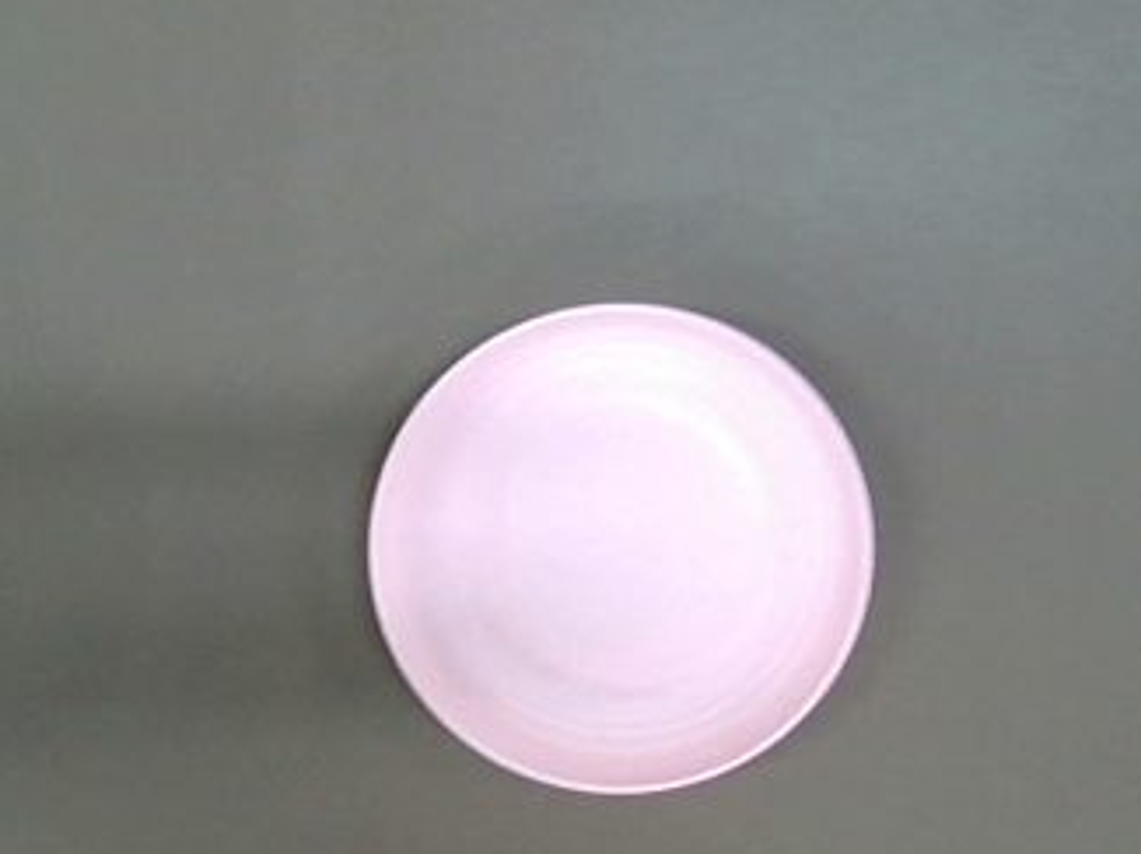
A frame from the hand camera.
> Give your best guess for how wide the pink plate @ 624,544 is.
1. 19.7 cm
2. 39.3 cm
1
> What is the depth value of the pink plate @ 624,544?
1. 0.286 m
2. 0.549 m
2
